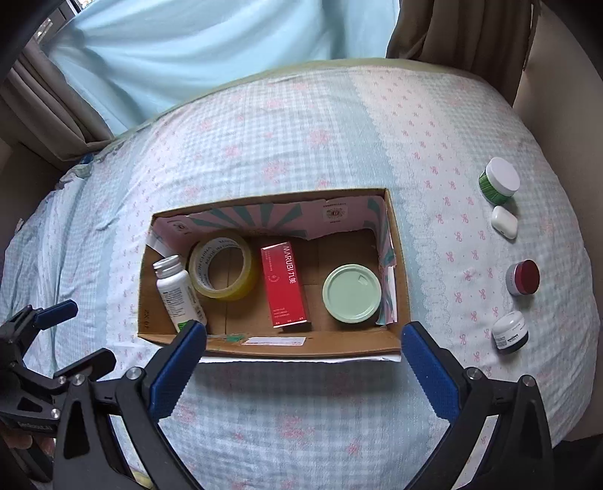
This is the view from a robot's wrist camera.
Q1. Identify the one closer to the camera: the green jar @ 352,294 or the bed @ 302,132.
A1. the green jar

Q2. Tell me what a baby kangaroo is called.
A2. A baby kangaroo is called a joey.

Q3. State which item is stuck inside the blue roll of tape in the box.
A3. The roll of tape is yellow, not blue, and nothing is stuck inside it.

Q4. Whats the length of the red carton @ 285,282
Measure in centimetres.
A4. 10.2 centimeters

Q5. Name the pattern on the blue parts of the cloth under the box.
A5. Gingham checks with pink flowers

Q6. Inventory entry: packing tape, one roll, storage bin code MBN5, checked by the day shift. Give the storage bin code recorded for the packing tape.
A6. The storage bin code for the packing tape is MBN5.

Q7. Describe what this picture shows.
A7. An open cardboard box holding a white bottle, a roll of tape, a red carton and a round item with a pale green lid sits on a patterned cloth, with several small containers to its right and black and blue gripper fingers at the edges.

